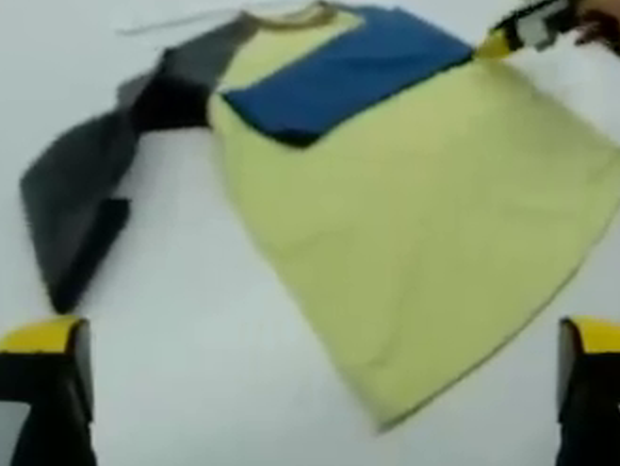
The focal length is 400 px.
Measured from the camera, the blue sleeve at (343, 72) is 35.5 cm away.
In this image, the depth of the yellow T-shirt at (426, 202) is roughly 26.9 cm.
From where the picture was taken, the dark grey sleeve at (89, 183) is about 23.4 cm away.
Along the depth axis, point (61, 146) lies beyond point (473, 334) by 4.0 cm.
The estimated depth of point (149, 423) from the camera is 17.0 cm.
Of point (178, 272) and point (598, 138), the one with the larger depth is point (598, 138).
